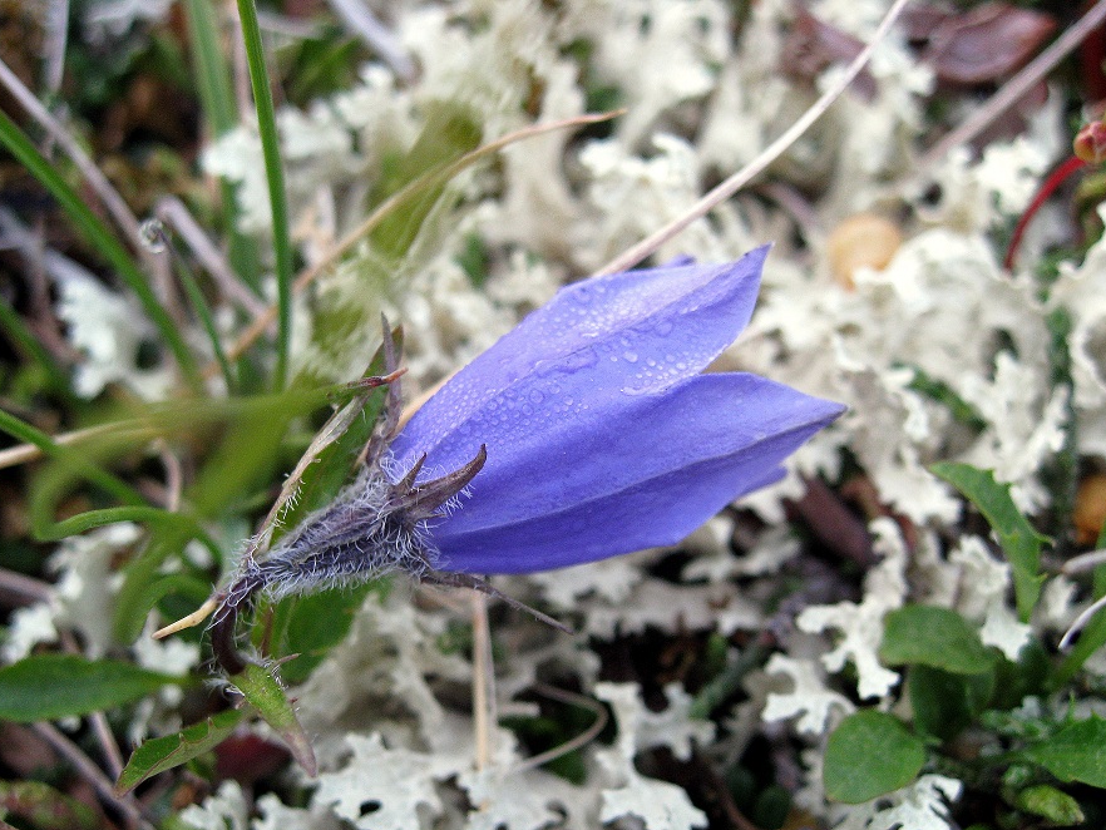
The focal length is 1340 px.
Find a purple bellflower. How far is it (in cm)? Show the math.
Position in the image: (554, 443)
Opposite edges: (213, 598), (790, 388)
Size in pixels = sqrt((790 - 213)^2 + (598 - 388)^2) = 614 px
True size ≈ 3.6 cm
Depth = focal length * true size / size in pixels = 1340 * 3.6 / 614 = 7.9 cm
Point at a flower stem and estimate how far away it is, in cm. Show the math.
Position in the image: (1038, 204)
Opposite edges: (1005, 268), (1074, 156)
Size in pixels = sqrt((1074 - 1005)^2 + (268 - 156)^2) = 132 px
True size ≈ 1.0 cm
Depth = focal length * true size / size in pixels = 1340 * 1.0 / 132 = 10.2 cm
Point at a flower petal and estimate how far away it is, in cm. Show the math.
Position in the image: (626, 475)
Opposite edges: (434, 543), (837, 404)
Size in pixels = sqrt((837 - 434)^2 + (543 - 404)^2) = 426 px
True size ≈ 2.5 cm
Depth = focal length * true size / size in pixels = 1340 * 2.5 / 426 = 7.9 cm
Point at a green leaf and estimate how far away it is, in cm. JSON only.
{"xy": [54, 688], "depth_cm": 8.9}
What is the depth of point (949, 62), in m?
0.120
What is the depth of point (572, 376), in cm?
7.9
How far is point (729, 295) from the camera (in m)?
0.080
